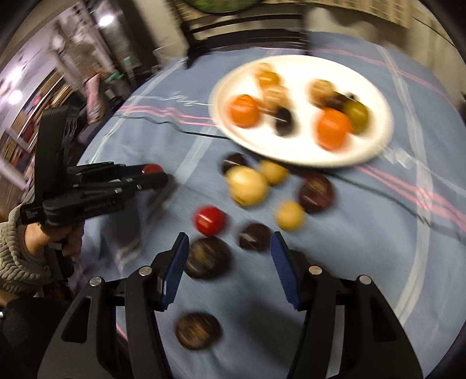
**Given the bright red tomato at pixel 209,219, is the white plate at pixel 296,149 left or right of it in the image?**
right

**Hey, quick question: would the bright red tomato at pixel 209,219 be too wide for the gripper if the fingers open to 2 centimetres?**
yes

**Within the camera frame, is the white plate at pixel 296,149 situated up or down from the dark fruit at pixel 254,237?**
up

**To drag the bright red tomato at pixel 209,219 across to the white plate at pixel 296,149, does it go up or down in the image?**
up

